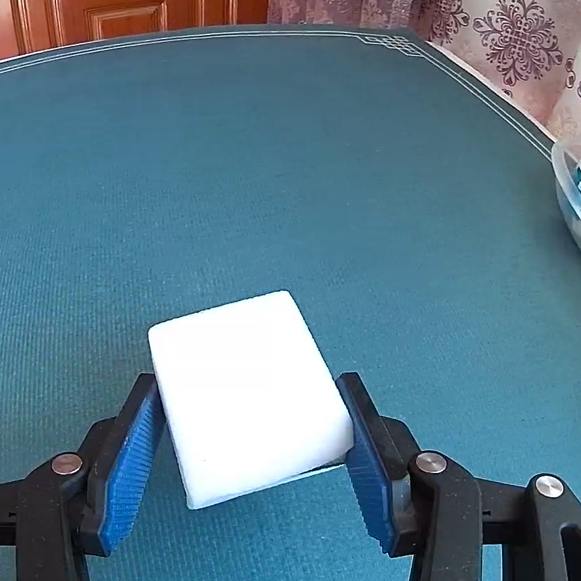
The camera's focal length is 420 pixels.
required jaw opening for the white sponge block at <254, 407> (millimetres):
43
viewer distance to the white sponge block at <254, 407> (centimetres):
9.9
